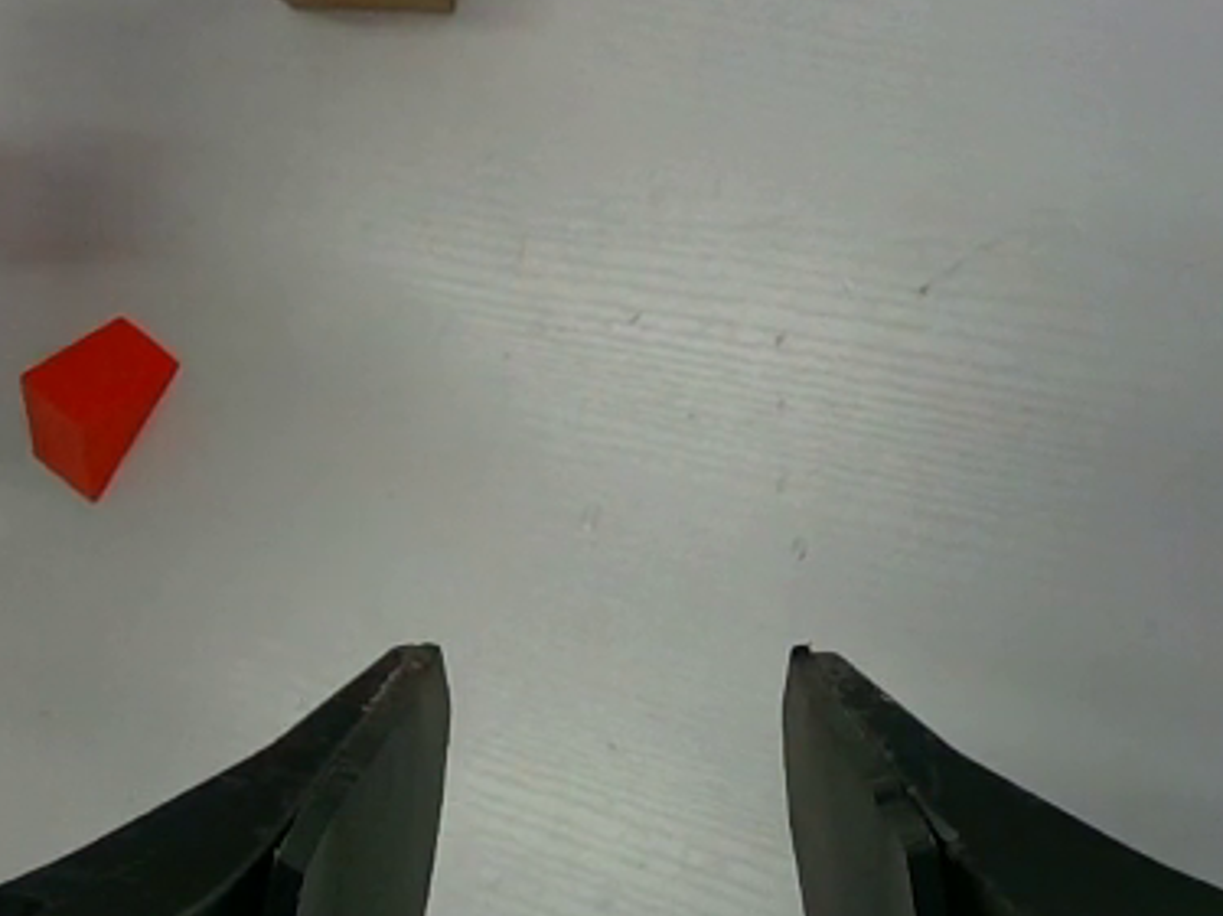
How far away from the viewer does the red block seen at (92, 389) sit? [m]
That's 0.342 meters.
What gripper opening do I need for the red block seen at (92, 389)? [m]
I'd estimate 0.030 meters.
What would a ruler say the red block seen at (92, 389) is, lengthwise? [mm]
Looks like 46 millimeters.
